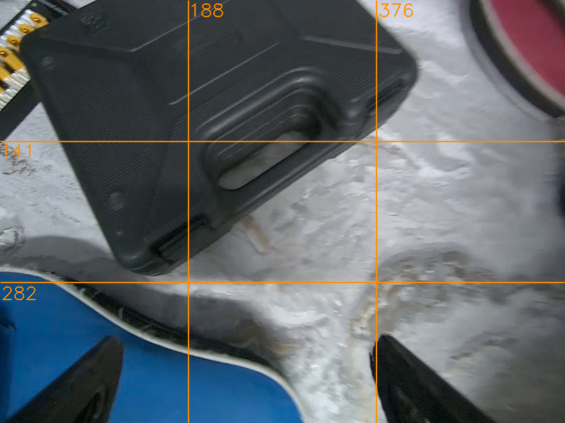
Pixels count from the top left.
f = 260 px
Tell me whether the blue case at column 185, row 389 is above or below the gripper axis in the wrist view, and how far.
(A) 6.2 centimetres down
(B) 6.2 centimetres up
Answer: A
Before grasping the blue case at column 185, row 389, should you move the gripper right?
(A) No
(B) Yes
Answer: A
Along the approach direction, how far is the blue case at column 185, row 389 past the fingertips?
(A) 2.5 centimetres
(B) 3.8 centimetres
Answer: A
